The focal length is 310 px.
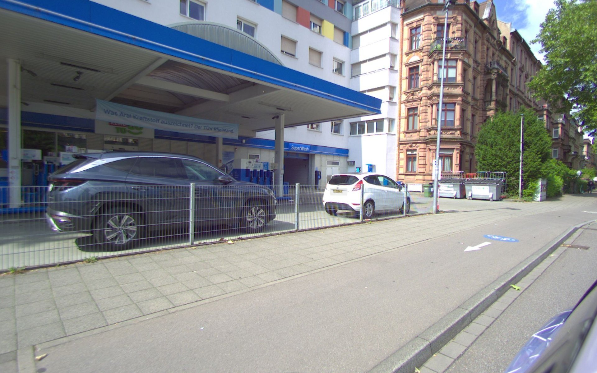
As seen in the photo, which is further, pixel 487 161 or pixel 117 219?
pixel 487 161

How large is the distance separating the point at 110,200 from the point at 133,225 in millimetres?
555

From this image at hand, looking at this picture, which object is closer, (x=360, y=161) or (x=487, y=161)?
(x=487, y=161)

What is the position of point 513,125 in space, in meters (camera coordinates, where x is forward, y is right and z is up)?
(21.85, 15.50, 3.90)

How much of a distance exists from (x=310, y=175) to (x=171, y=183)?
75.1ft

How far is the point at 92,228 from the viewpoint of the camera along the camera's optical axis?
440 centimetres

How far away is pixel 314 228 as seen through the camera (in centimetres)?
728

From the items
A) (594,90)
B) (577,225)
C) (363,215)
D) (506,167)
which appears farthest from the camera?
(594,90)

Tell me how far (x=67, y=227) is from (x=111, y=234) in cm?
59

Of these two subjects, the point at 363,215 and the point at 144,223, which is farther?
the point at 363,215

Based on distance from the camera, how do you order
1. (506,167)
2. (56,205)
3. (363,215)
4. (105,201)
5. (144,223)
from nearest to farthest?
(56,205) → (105,201) → (144,223) → (363,215) → (506,167)

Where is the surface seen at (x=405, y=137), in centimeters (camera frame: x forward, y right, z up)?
(2799, 1004, 396)

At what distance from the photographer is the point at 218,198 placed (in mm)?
6180

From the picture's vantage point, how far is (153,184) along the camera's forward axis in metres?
5.44

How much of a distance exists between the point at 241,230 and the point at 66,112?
14108 millimetres

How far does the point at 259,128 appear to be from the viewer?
21778 millimetres

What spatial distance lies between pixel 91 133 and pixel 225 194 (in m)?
14.1

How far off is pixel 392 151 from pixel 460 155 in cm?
548

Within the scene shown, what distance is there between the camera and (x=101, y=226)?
456 cm

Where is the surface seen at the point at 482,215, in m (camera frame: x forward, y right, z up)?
(11.40, 6.92, -1.17)

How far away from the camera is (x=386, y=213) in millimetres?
11054

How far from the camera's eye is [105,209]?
516 cm

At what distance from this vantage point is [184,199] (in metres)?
5.74
